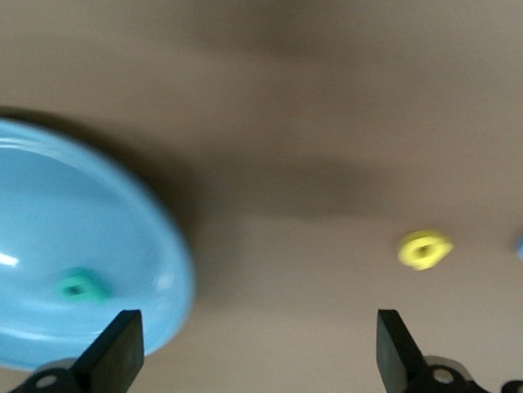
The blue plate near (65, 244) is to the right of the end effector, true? no
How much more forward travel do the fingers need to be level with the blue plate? Something like 8.5 cm.
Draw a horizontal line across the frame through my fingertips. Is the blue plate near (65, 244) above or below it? In the frame, the blue plate near (65, 244) is above the fingertips.
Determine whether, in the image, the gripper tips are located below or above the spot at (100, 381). The gripper tips appear above the spot at (100, 381) in the image.
